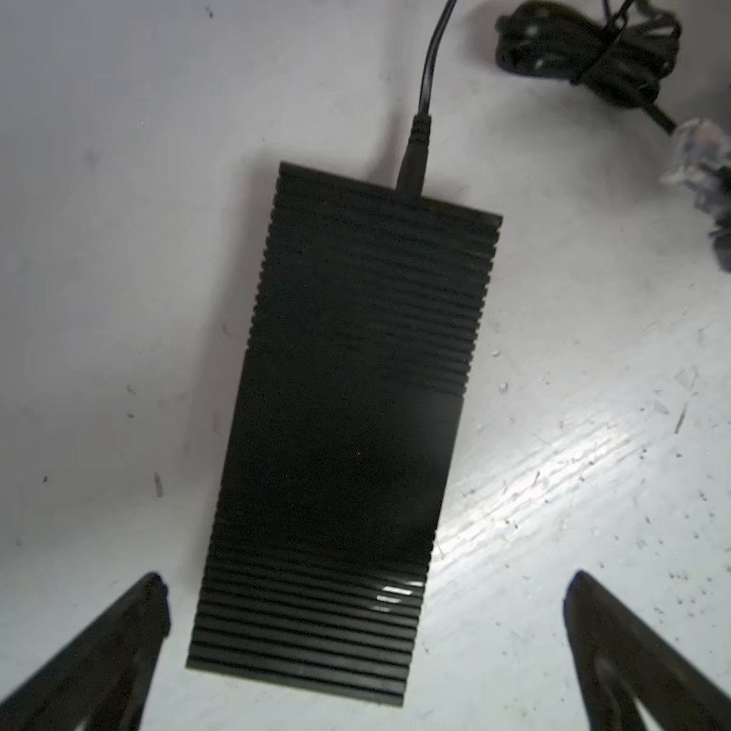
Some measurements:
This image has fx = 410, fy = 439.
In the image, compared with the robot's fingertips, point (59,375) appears higher.
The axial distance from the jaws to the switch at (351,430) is 3.8 cm.
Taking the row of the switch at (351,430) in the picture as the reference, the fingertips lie below it.
